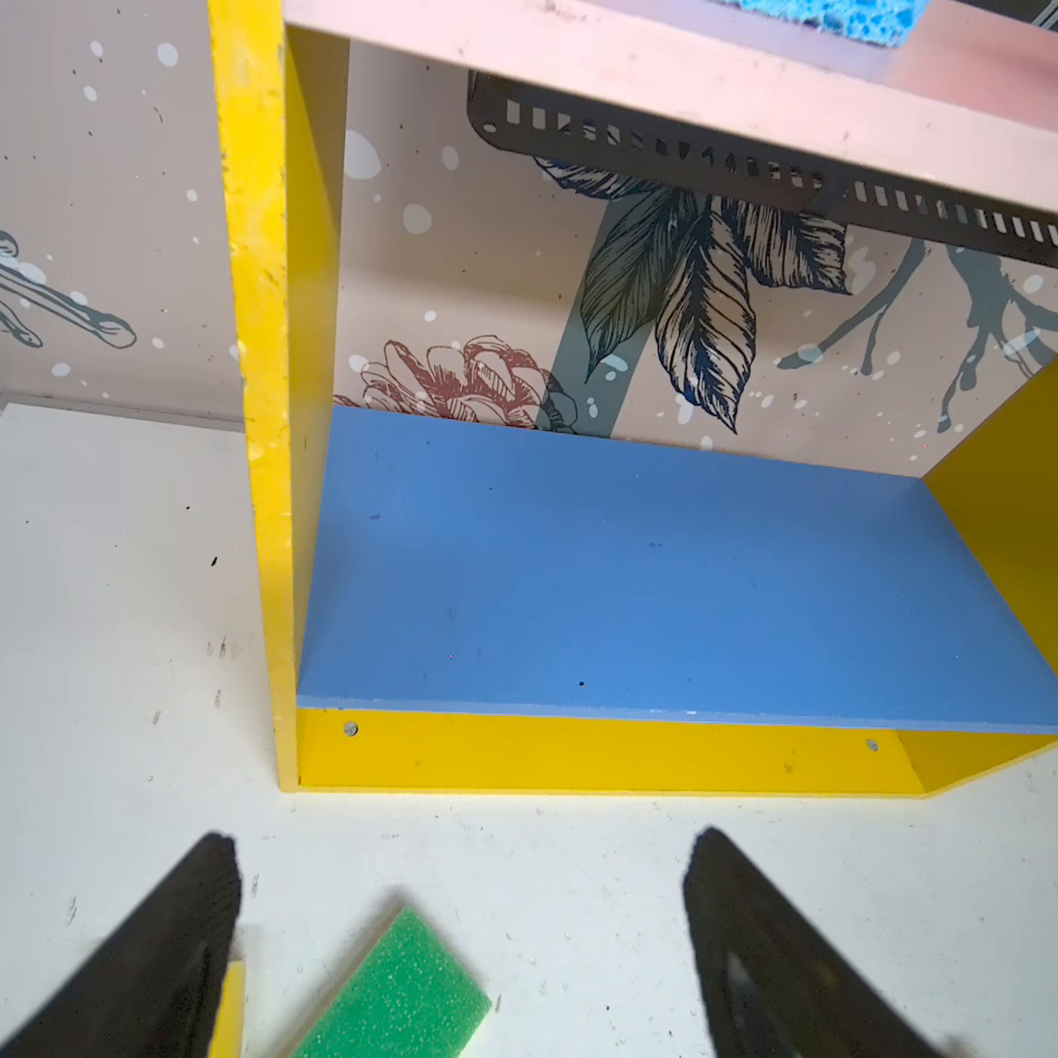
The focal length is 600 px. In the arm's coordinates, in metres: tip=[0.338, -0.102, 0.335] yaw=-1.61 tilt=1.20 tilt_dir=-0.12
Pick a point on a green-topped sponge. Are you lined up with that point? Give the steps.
Green-topped sponge: at (411, 1004)
Going straight down, the gripper lands at: (339, 1014)
Offset right in the picture ≈ 0.038 m
Offset up in the picture ≈ 0.004 m
Picture right, in the arm's axes = (cos(yaw), sin(yaw)) = (cos(-1.61), sin(-1.61)) = (-0.039, -0.999)
Picture up, in the arm's axes = (-sin(yaw), cos(yaw)) = (0.999, -0.039)
Move = offset right · picture right + offset up · picture up = 0.038 · (-0.039, -0.999) + 0.004 · (0.999, -0.039) = (0.003, -0.038) m
New position = tip + move = (0.338, -0.102) + (0.003, -0.038) = (0.341, -0.140) m
Length of the move = √(0.003² + (-0.038)²) = 0.038 m
Lined up (within 0.02 m)? 0.038 ≥ 0.02, so no
